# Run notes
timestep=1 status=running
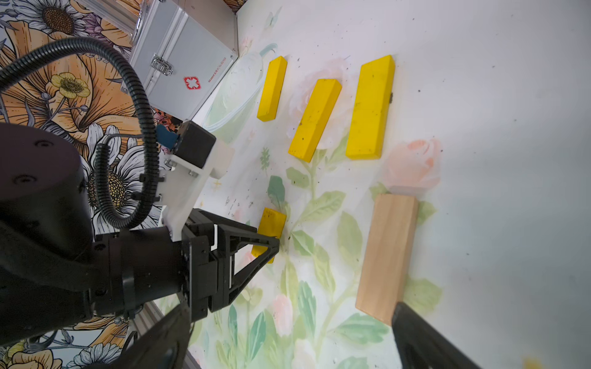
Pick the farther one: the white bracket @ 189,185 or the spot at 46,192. I'd go with the white bracket @ 189,185.
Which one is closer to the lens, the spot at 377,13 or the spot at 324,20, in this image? The spot at 377,13, by the look of it.
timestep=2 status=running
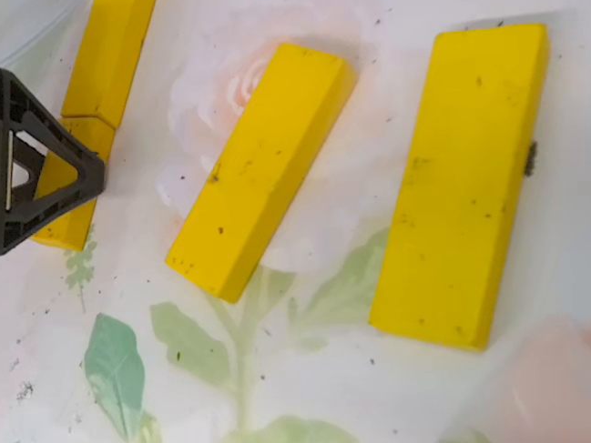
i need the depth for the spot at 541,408 19.2 cm from the camera.
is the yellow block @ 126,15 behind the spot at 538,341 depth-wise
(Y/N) Y
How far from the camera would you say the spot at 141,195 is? Close to 27.4 cm.
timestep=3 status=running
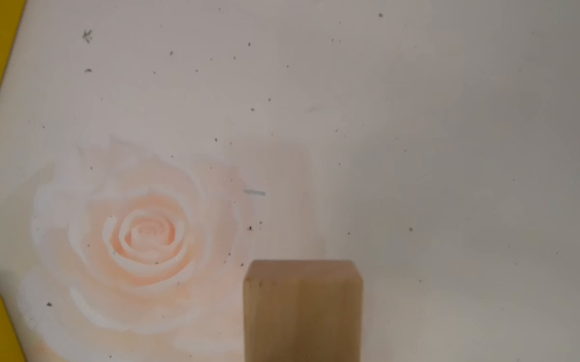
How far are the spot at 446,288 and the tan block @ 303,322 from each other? I get 9.8 cm.
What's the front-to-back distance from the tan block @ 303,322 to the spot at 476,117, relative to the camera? By about 7.1 cm.
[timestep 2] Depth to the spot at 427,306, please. Looks like 19.9 cm.
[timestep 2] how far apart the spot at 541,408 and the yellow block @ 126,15 Estimated: 22.9 cm.
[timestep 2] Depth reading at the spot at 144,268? Depth: 26.1 cm.
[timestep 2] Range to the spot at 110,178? Looks like 28.6 cm.
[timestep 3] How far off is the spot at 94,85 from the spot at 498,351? Roughly 21.3 cm in a straight line.
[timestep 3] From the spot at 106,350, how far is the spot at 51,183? Approximately 7.3 cm.
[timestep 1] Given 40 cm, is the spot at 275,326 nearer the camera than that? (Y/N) Y
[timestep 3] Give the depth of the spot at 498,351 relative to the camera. 14.2 cm, roughly.
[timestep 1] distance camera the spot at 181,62 46.7 cm or so.
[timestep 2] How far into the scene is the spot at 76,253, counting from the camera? Its depth is about 27.9 cm.
